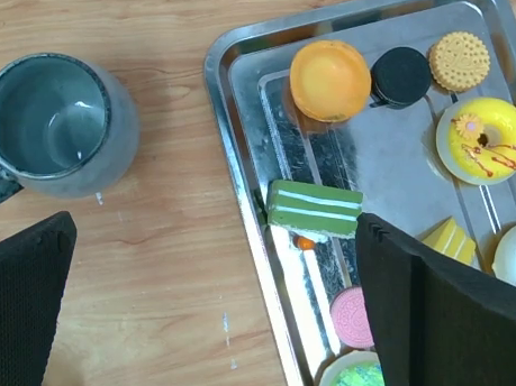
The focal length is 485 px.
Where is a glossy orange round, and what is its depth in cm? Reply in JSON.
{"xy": [328, 80], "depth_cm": 36.6}
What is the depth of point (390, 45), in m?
0.40
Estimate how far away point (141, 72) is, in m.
0.39
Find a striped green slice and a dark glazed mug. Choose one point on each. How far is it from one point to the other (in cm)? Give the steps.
Striped green slice: at (314, 209), depth ≈ 35.0 cm
Dark glazed mug: at (57, 122), depth ≈ 37.3 cm
Difference in the image plane ≈ 20.5 cm
Depth difference = 37.3 − 35.0 = 2.3 cm
Distance = √(difference in the image plane² + depth difference²) = √(20.5² + 2.3²) = 20.6 cm
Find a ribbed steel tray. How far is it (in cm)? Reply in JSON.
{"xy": [235, 66], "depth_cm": 39.0}
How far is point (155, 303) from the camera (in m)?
0.37
